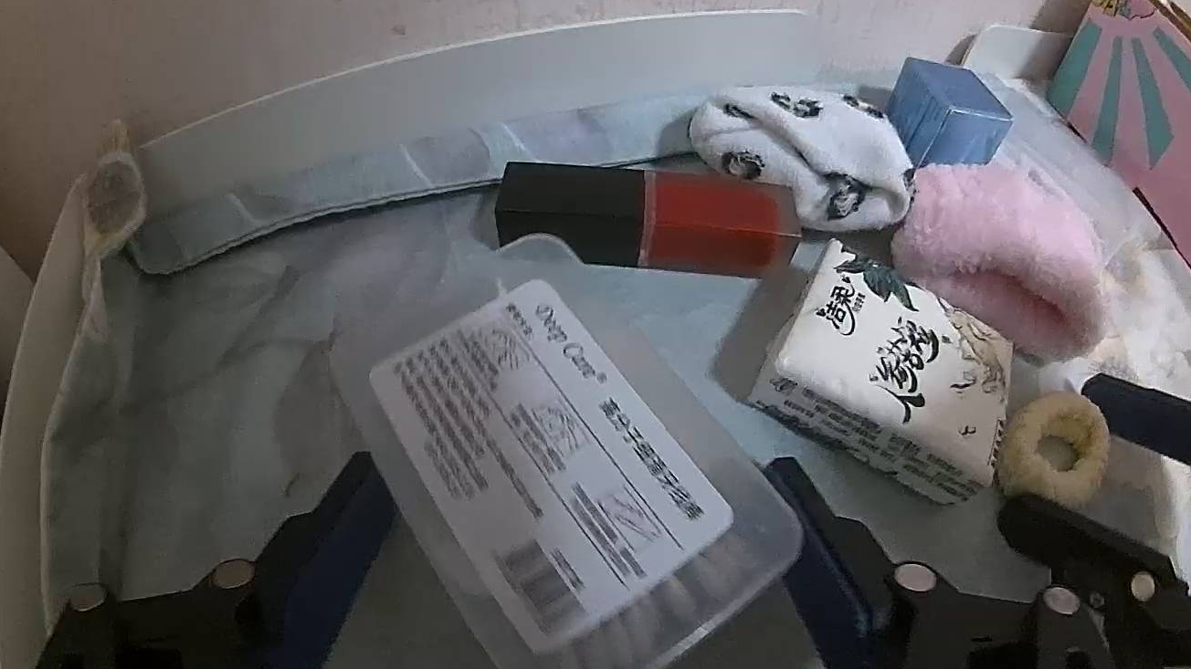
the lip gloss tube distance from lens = 6.8 inches
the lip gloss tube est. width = 1.3 inches
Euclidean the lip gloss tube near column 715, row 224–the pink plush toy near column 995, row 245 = 3.9 inches
